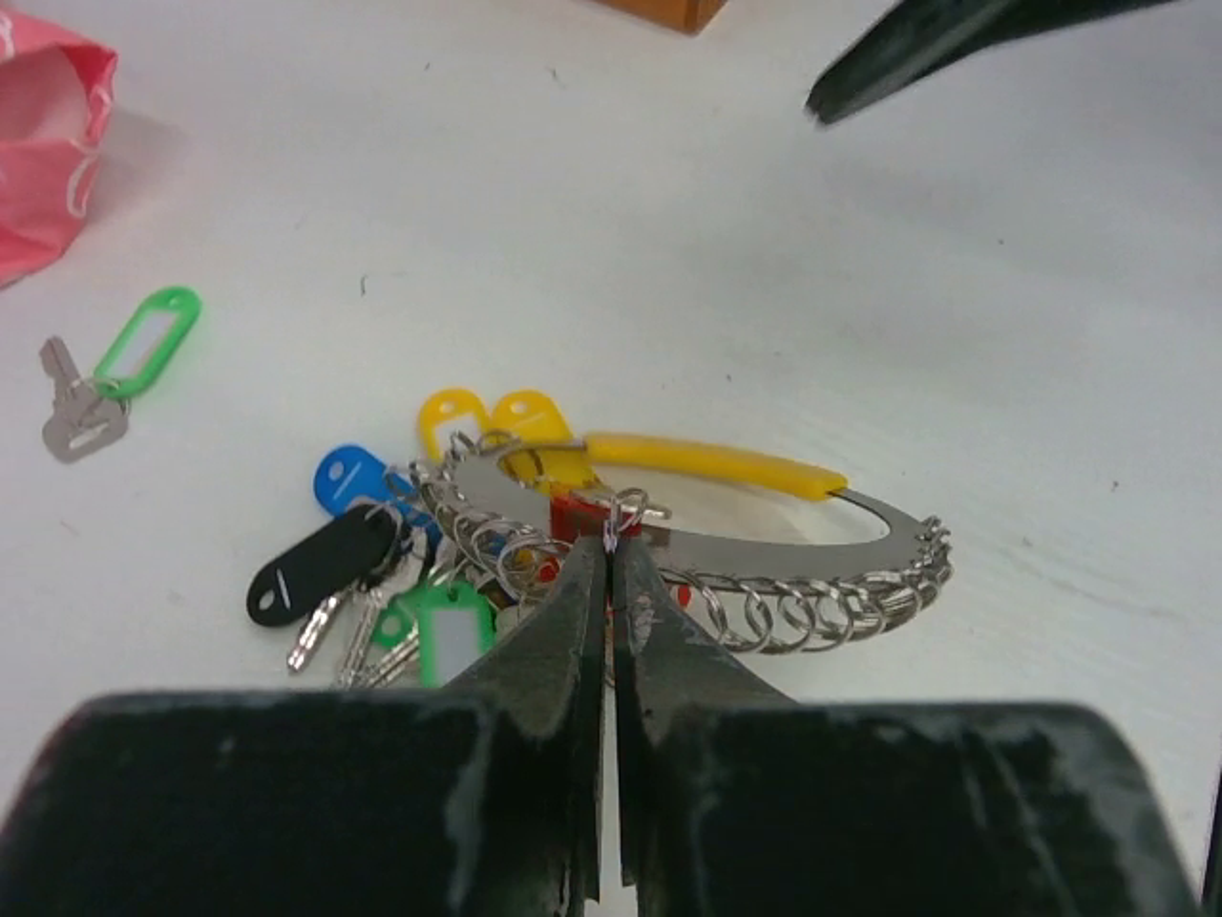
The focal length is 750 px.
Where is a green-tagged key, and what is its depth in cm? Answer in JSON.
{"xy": [163, 319], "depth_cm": 25.9}
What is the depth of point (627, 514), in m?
0.162
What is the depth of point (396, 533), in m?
0.216
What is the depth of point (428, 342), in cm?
26.0
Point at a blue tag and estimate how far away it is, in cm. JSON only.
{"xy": [350, 472], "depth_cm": 22.9}
